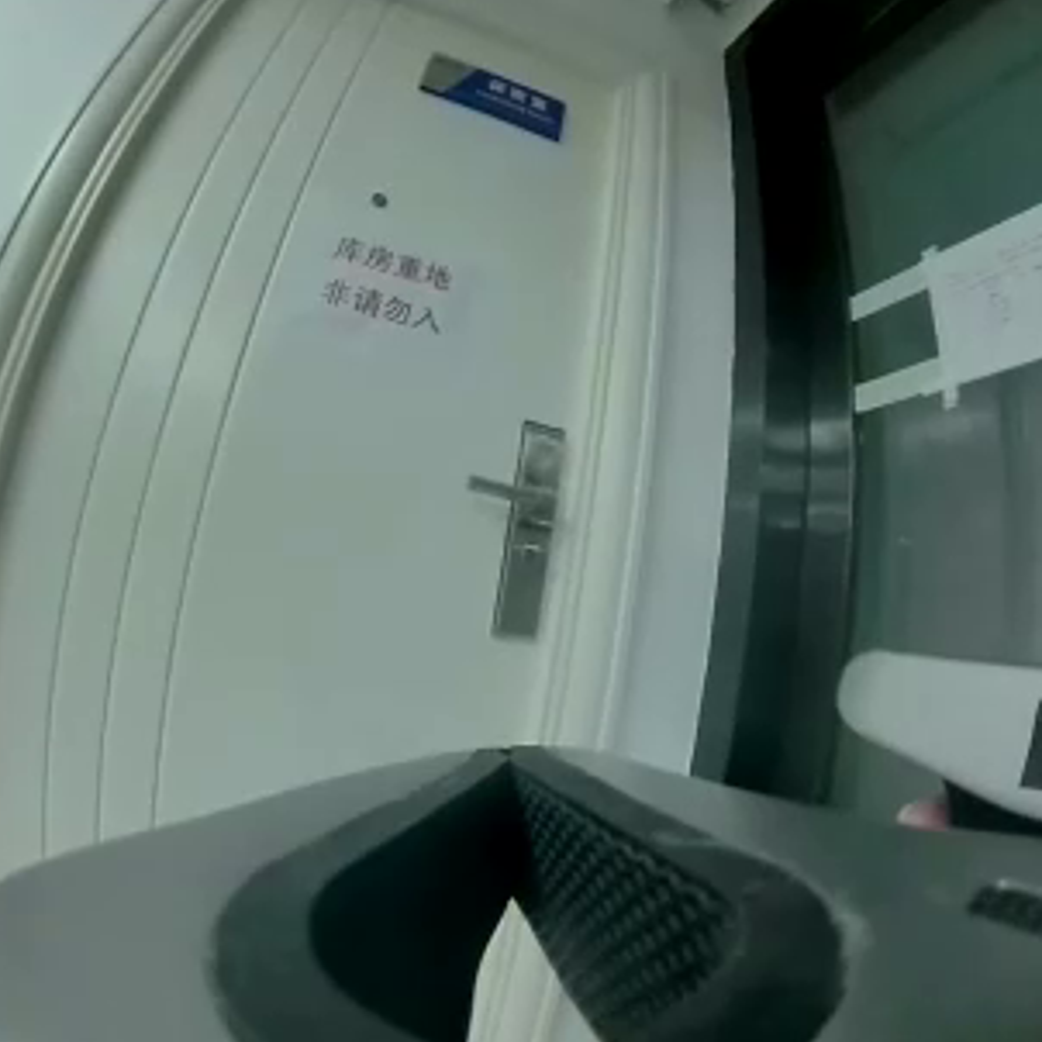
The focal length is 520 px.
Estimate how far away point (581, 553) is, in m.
0.804
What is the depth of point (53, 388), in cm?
60.2
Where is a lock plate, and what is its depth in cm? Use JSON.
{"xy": [522, 533], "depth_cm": 80.2}
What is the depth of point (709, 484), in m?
0.900
